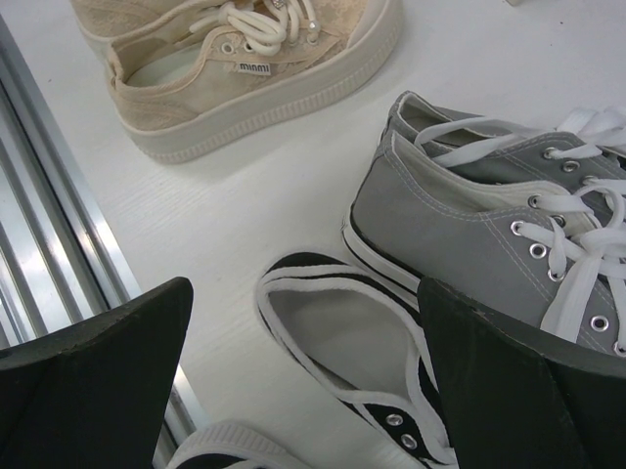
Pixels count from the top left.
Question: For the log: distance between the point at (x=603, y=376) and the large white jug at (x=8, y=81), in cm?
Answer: large white jug not visible

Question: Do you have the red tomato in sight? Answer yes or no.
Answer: no

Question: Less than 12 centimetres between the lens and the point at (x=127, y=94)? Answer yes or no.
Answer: no

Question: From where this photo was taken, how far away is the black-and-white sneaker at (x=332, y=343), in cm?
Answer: 27.6 centimetres

